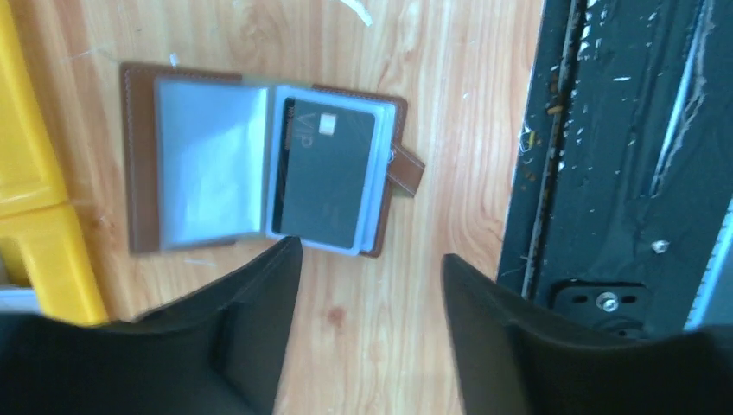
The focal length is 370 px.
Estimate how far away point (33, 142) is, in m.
0.200
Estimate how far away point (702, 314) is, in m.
0.276
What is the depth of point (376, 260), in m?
0.262
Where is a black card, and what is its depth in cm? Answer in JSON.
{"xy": [327, 131], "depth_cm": 21.7}
